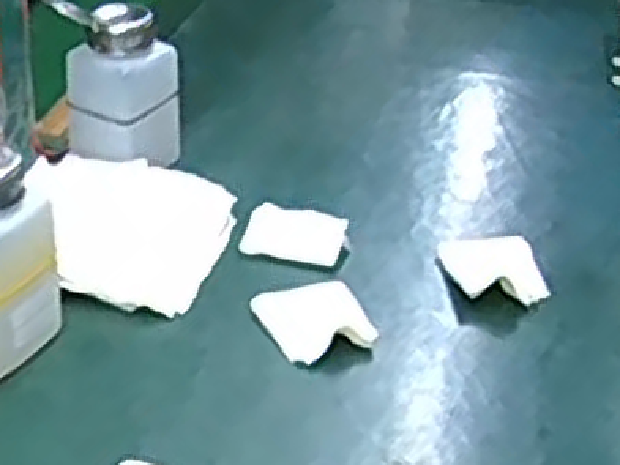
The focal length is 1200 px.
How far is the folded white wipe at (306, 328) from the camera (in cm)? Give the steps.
Endpoints: (249, 303), (378, 335)
Actual span ~ 6.8 cm
Apparent span = sqrt((378 - 249)**2 + (335 - 303)**2) = 133 px
Distance = focal length * actual span / apparent span = 1200 * 6.8 / 133 = 61.4 cm
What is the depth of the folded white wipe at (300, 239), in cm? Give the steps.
Endpoints: (245, 226), (347, 243)
Actual span ~ 5.9 cm
Apparent span = sqrt((347 - 245)**2 + (243 - 226)**2) = 103 px
Distance = focal length * actual span / apparent span = 1200 * 5.9 / 103 = 68.7 cm
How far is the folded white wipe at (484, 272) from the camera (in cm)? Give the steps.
Endpoints: (443, 272), (538, 266)
Actual span ~ 5.1 cm
Apparent span = sqrt((538 - 443)**2 + (272 - 266)**2) = 95 px
Distance = focal length * actual span / apparent span = 1200 * 5.1 / 95 = 64.4 cm
